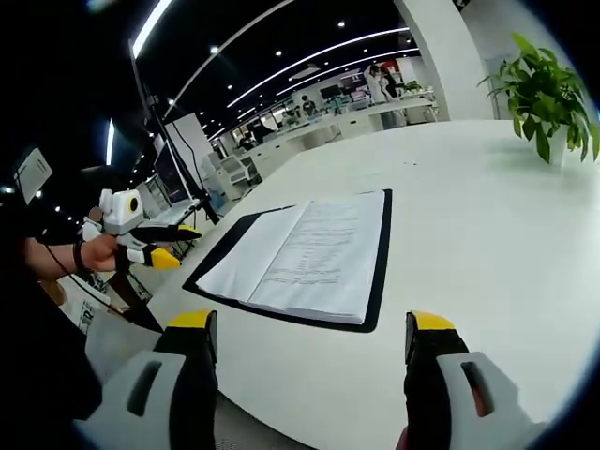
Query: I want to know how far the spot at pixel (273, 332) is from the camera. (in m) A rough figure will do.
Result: Approximately 0.24 m.
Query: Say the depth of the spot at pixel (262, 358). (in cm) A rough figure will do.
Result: It's 21 cm away.
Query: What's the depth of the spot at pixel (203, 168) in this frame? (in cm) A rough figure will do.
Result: The spot at pixel (203, 168) sits about 373 cm away.
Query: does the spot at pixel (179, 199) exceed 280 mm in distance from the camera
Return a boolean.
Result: True
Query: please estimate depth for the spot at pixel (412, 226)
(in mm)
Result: Somewhere near 291 mm.
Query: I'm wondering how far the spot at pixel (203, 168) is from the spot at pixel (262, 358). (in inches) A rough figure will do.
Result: Close to 173 in.
